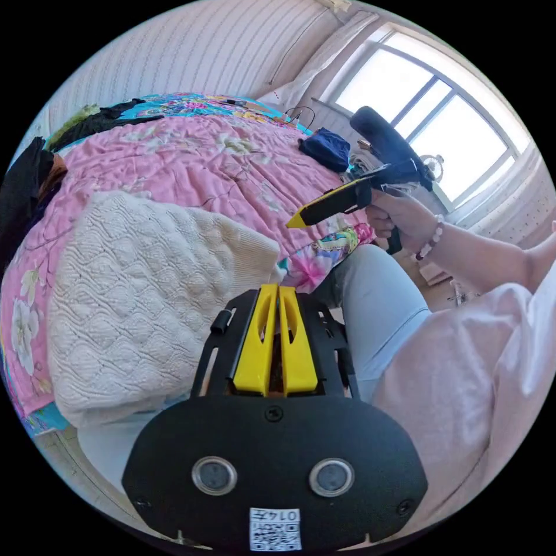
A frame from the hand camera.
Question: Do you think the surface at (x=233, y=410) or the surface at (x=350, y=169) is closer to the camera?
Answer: the surface at (x=233, y=410)

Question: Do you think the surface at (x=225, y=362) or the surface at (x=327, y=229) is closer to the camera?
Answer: the surface at (x=225, y=362)

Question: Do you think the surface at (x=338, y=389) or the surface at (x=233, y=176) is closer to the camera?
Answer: the surface at (x=338, y=389)

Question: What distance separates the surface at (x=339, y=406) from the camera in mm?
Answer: 45mm

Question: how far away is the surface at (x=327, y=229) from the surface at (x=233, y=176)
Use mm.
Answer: 273mm

